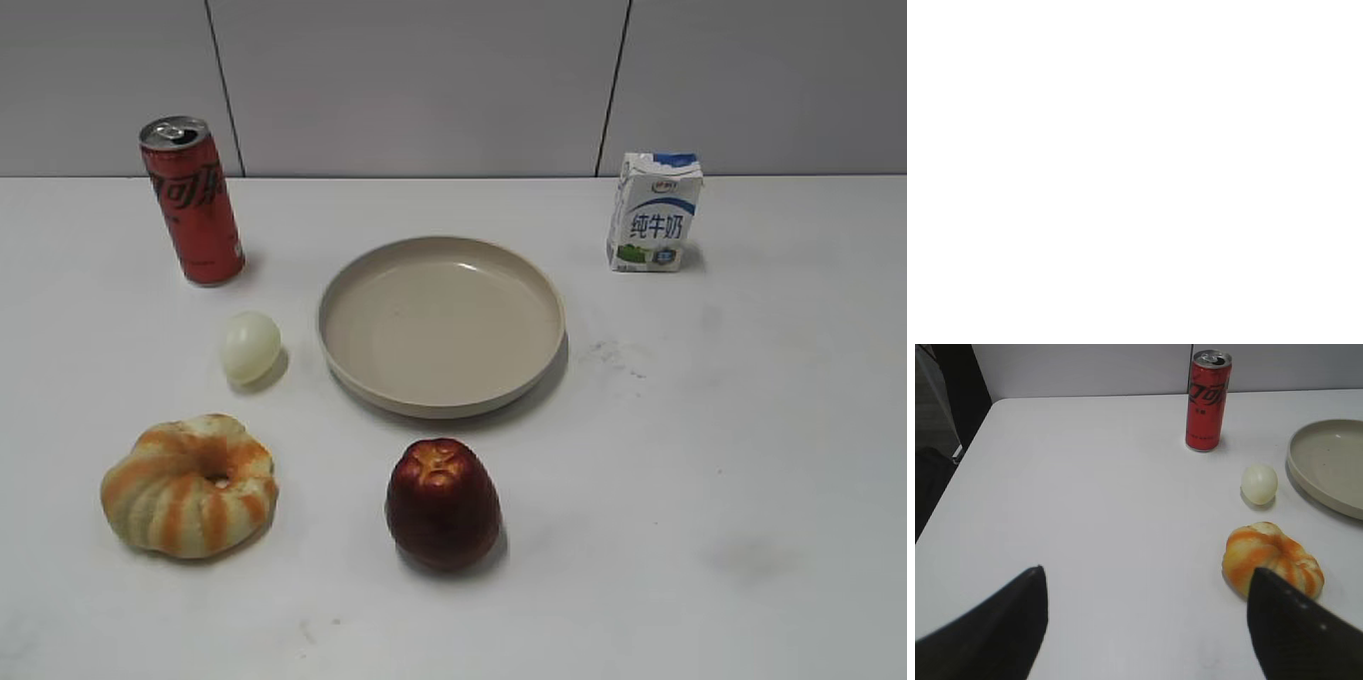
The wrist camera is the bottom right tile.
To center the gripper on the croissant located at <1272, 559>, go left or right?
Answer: Right
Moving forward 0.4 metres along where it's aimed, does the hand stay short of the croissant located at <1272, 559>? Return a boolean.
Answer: False
